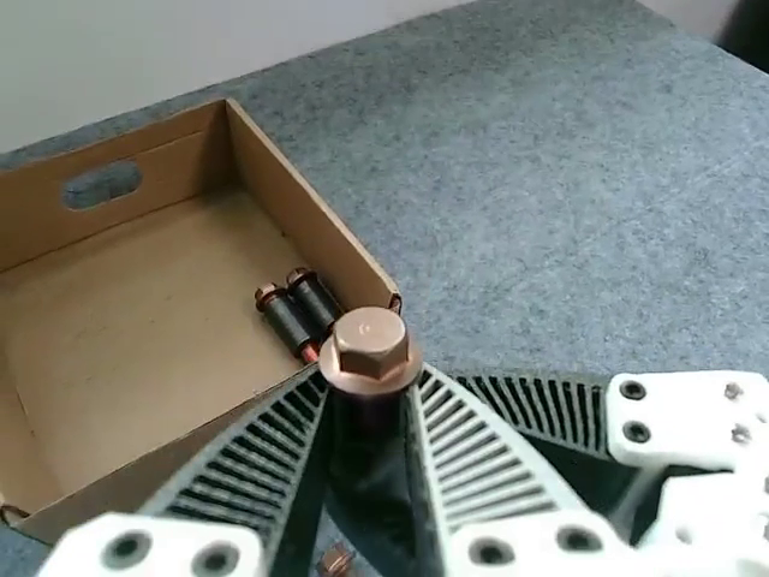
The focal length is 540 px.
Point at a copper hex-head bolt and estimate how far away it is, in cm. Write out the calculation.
Position in the image: (365, 346)
Edges: (323, 374), (408, 335)
Span in pixels = √((408 − 323)² + (374 − 335)²) = 94 px
Real span ≈ 2.0 cm
Depth = focal length × real span ÷ span in pixels = 540 × 2.0 ÷ 94 = 11.5 cm
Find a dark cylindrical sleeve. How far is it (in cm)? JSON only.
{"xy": [361, 446], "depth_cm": 11.9}
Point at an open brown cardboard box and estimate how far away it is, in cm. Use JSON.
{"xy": [303, 202], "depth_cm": 31.0}
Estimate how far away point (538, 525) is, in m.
0.077
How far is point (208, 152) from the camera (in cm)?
35.7
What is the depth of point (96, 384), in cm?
29.6
